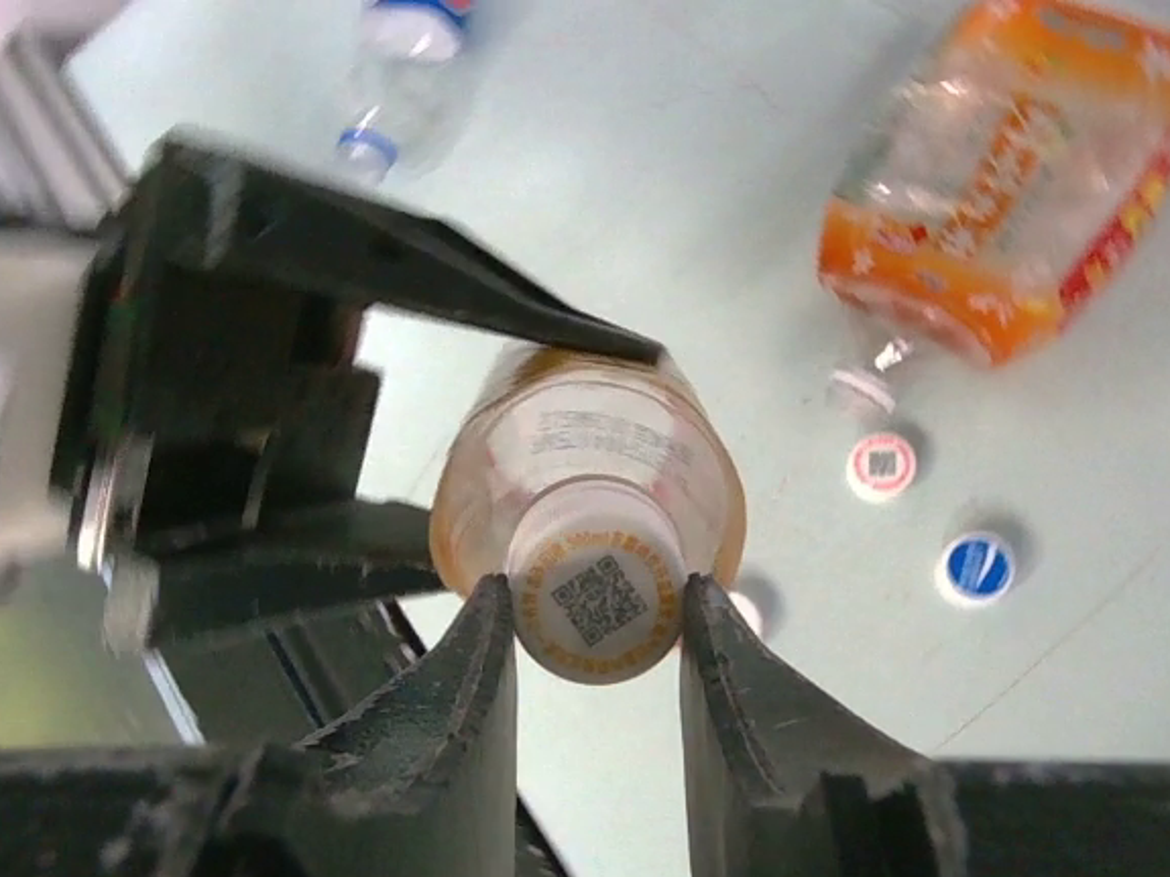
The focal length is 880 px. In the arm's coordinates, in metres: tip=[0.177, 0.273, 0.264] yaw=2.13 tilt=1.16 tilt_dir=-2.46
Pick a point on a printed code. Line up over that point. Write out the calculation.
Printed code: at (597, 599)
Spot straight below the gripper: (603, 594)
Error right in the picture ≈ 0.002 m
Error up in the picture ≈ -0.002 m
Picture right, in the arm's axes = (cos(yaw), sin(yaw)) = (cos(2.13), sin(2.13)) = (-0.531, 0.848)
Picture up, in the arm's axes = (-sin(yaw), cos(yaw)) = (-0.848, -0.531)
Move = error right * picture right + error up * picture up = 0.002 * (-0.531, 0.848) + (-0.002) * (-0.848, -0.531) = (0.001, 0.003) m
Target = tip + move = (0.177, 0.273) + (0.001, 0.003) = (0.178, 0.276) m
Distance to move = sqrt(0.001^2 + 0.003^2) = 0.003 m
Lined up already (within 0.02 m)? 0.003 < 0.02, so yes
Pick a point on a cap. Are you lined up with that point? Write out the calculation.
Cap: at (975, 570)
Spot straight below the gripper: (603, 594)
Error right in the picture ≈ 0.086 m
Error up in the picture ≈ 0.037 m
Picture right, in the arm's axes = (cos(yaw), sin(yaw)) = (cos(2.13), sin(2.13)) = (-0.531, 0.848)
Picture up, in the arm's axes = (-sin(yaw), cos(yaw)) = (-0.848, -0.531)
Move = error right * picture right + error up * picture up = 0.086 * (-0.531, 0.848) + 0.037 * (-0.848, -0.531) = (-0.077, 0.053) m
Target = tip + move = (0.177, 0.273) + (-0.077, 0.053) = (0.100, 0.326) m
Distance to move = sqrt((-0.077)^2 + 0.053^2) = 0.093 m
Lined up (within 0.02 m)? 0.093 >= 0.02, so no
